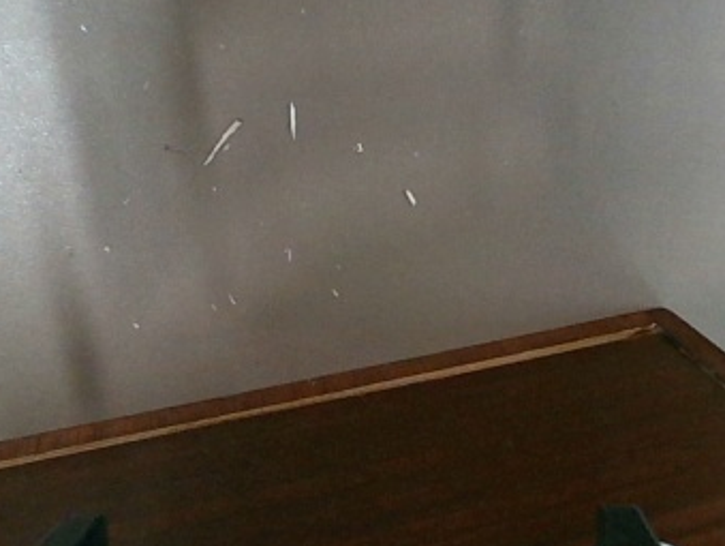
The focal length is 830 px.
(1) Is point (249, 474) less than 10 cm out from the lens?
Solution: no
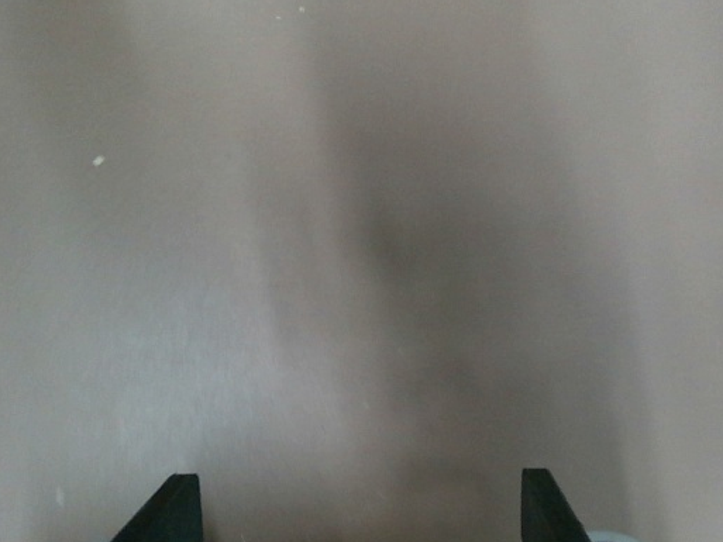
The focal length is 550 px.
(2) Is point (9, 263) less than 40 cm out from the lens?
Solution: yes
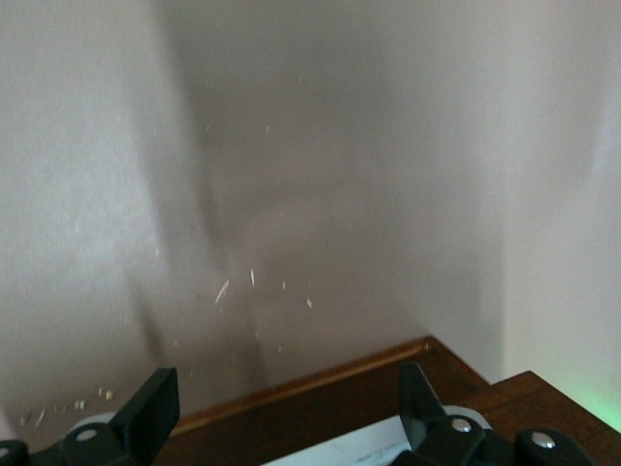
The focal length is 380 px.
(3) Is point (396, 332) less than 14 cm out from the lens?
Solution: no
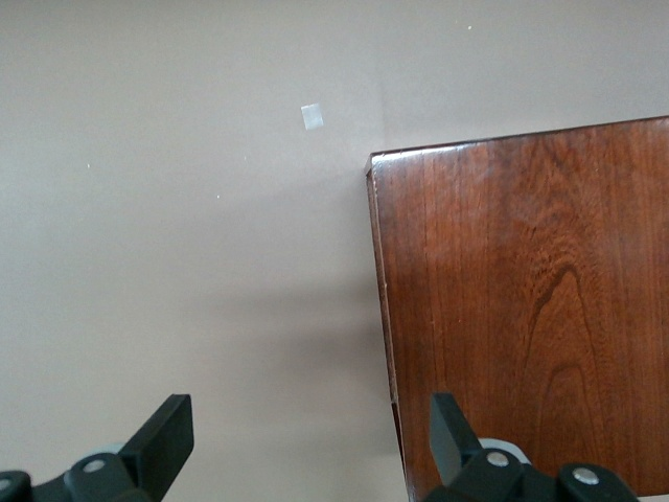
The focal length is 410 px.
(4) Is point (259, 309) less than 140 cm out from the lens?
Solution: yes
